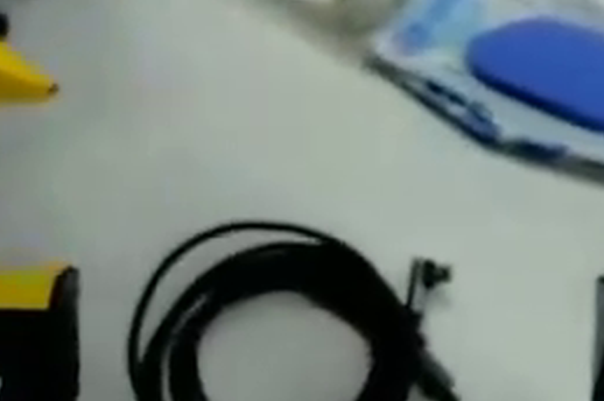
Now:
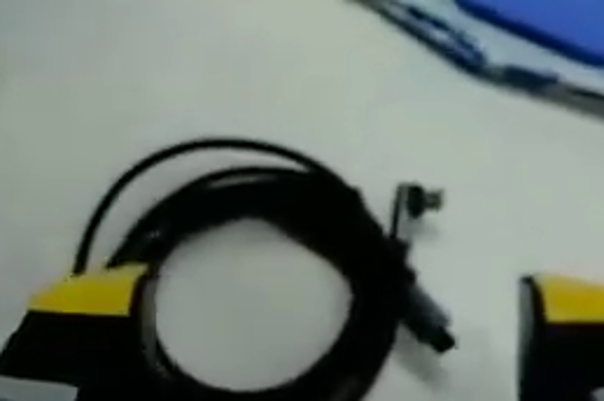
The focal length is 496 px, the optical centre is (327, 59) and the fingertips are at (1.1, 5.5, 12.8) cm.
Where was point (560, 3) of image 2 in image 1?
[571, 69]
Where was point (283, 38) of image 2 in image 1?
[309, 113]
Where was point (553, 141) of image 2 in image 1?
[559, 211]
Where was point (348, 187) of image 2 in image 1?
[368, 262]
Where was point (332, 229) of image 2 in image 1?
[355, 299]
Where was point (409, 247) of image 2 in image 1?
[422, 317]
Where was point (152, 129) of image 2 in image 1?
[191, 199]
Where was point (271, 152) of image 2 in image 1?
[299, 233]
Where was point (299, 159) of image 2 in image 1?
[324, 238]
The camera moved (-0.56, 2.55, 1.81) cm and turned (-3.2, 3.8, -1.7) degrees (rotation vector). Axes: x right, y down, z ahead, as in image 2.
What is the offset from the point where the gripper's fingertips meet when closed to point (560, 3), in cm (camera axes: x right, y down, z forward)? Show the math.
Same point in image 1: (571, 69)
Lens distortion: too large to triangulate
Depth ≈ 23.9 cm
Right of the camera ≈ 12.3 cm
Down from the camera ≈ -3.0 cm
From the fingertips = (right, down, depth) - fingertips = (12.3, -3.0, 23.9) - (1.1, 5.5, 12.8) = (11.2, -8.5, 11.1) cm
Would closing now pinch that exact spot? no
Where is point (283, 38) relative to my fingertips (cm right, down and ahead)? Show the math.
Same point in image 1: (309, 113)
Lens distortion: small
Without the rotation = (309, 113) rotated by (3.2, -3.8, 1.7) degrees = (275, 84)
Disparity in y = 84 - 38 = 46 px
Pixels from centre = 84 - 59 = 25 px
Depth = (focal length · move down - pixels from centre · move ahead) / disparity = (496 · 2.55 - 25 · 1.81) / 46 = (1264.8 - 45.25) / 46 = 1219.55 / 46 = 26.5 cm
Right of the camera = (x - centre x) · depth / focal length = (283 - 327) · 26.5 / 496 = -2.4 cm
Down from the camera = (y - centre y) · depth / focal length = (38 - 59) · 26.5 / 496 = -1.1 cm
From the fingertips = (right, down, depth) - fingertips = (-2.4, -1.1, 26.5) - (1.1, 5.5, 12.8) = (-3.5, -6.6, 13.7) cm
Would closing now pinch that exact spot? no
